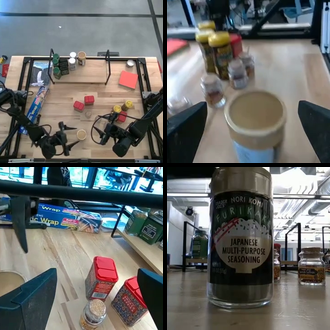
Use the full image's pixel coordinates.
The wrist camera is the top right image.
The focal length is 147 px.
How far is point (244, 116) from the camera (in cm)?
13.5
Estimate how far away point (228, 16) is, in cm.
55.4
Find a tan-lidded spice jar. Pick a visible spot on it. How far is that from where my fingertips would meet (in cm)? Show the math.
Where the fingertips would meet: pixel (251, 108), depth ≈ 11.0 cm
Tan-lidded spice jar: pixel (256, 115), depth ≈ 13.6 cm
Forward = object depth - fingertip depth = 13.6 - 11.0 = 2.6 cm
Right of the fingertips ≈ 0.7 cm
Down from the fingertips ≈ 1.1 cm
Distance = √(forward² + right² + down²) = √(2.6² + 0.7² + 1.1²) = 2.9 cm
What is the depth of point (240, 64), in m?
0.312
